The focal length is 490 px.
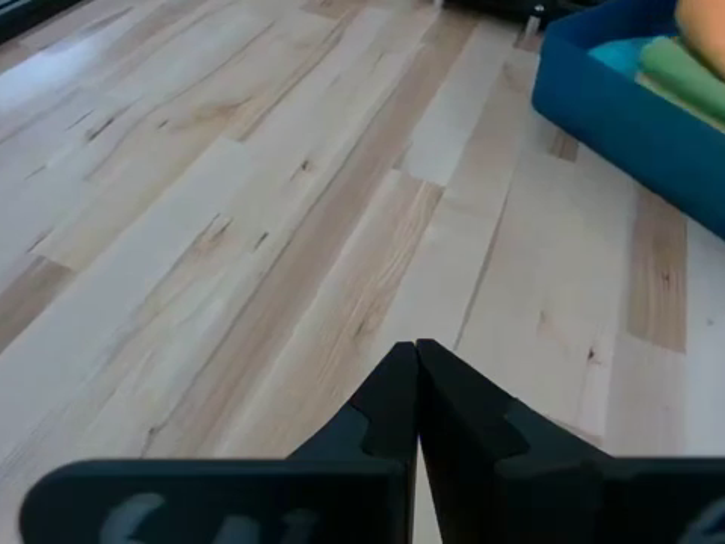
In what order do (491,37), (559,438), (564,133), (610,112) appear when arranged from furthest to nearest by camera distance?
(491,37) > (564,133) > (610,112) > (559,438)

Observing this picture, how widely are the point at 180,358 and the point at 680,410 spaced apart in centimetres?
28.1

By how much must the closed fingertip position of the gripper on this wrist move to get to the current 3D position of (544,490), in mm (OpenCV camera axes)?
(6, 0, -65)

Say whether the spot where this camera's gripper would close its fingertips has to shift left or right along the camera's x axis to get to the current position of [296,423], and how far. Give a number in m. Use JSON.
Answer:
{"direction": "left", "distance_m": 0.045}

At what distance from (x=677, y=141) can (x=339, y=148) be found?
25.1cm

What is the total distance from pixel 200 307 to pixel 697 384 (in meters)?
0.296

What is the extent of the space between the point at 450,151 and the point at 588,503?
1.244 ft

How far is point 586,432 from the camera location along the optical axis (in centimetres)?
26.0

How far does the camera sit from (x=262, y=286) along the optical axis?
0.299m

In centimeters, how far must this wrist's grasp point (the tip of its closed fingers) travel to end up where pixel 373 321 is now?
18.2

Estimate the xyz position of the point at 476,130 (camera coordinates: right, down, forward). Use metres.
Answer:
(0.097, -0.120, 0.415)

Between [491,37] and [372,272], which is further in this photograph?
[491,37]

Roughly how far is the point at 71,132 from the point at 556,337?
0.374m

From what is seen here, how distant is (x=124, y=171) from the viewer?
348 mm

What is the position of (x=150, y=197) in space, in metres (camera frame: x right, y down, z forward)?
(-0.145, -0.051, 0.335)

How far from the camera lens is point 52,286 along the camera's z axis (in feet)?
0.938

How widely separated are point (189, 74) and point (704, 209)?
1.415ft

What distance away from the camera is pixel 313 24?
500 millimetres

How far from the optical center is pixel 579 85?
15.51 inches

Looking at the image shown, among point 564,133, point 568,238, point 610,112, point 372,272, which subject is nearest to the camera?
point 372,272

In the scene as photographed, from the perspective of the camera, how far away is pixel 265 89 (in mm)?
424

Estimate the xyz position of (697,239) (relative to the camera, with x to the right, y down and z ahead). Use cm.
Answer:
(24.9, -2.4, 35.9)

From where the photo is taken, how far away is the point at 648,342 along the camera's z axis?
29.9 cm

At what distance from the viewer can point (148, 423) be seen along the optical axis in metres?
0.243

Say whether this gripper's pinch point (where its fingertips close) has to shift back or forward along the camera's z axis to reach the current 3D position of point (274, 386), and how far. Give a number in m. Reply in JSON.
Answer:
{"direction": "forward", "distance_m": 0.152}

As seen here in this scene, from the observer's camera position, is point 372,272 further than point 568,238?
No

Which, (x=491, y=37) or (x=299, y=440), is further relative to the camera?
(x=491, y=37)
